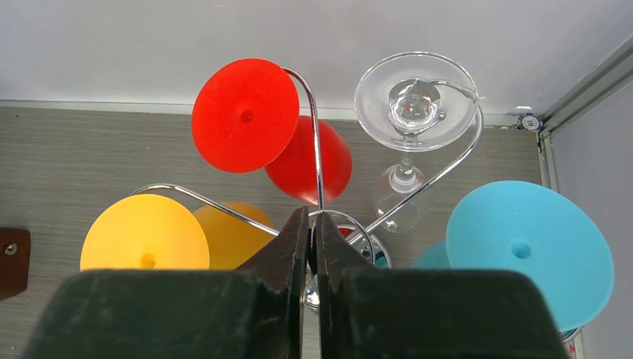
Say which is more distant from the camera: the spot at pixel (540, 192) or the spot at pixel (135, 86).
The spot at pixel (135, 86).

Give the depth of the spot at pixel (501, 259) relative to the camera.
16.0 centimetres.

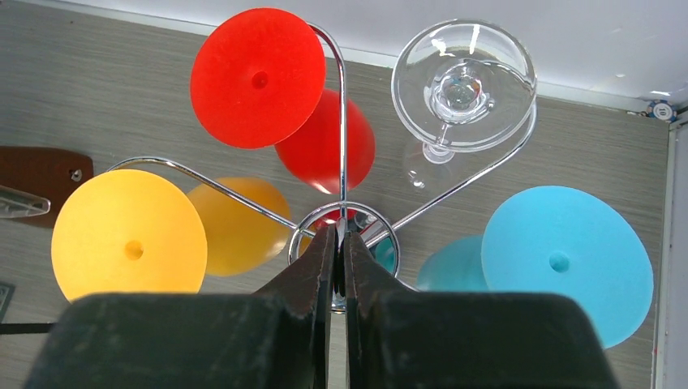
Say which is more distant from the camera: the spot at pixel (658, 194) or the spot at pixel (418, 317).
The spot at pixel (658, 194).

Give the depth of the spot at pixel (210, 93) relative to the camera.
17.8 centimetres.

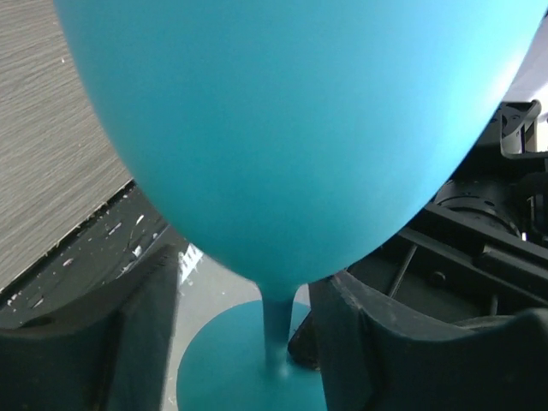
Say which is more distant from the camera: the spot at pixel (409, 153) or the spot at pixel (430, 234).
The spot at pixel (430, 234).

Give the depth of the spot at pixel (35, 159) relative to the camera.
29.7 centimetres.

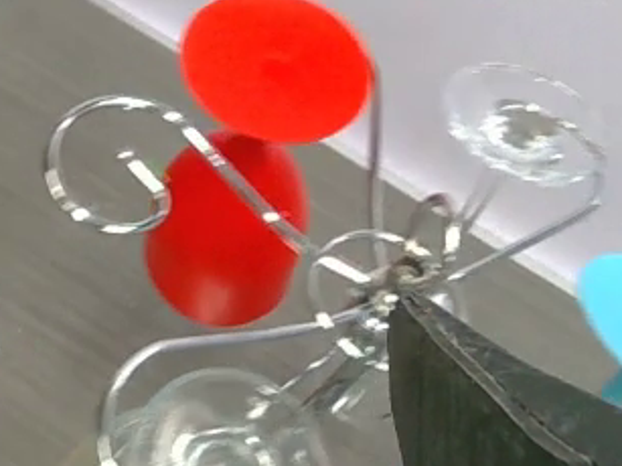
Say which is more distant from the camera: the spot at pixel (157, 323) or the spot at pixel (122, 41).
The spot at pixel (122, 41).

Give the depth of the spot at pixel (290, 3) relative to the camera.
35.8 centimetres.

